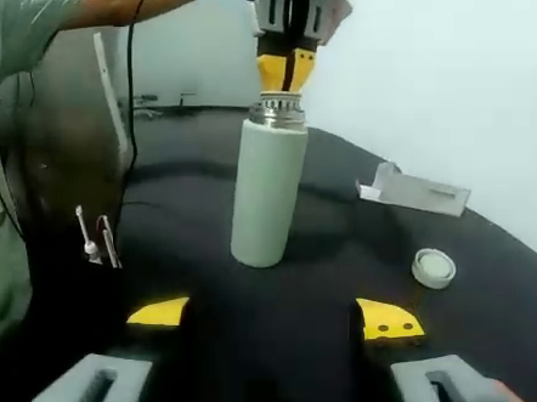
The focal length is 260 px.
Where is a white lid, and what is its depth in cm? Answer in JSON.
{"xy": [433, 269], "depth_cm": 26.5}
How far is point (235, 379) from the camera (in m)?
0.147
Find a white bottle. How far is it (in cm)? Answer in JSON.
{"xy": [273, 136], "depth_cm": 21.2}
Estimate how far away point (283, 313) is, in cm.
21.4
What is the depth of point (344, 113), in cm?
88.0
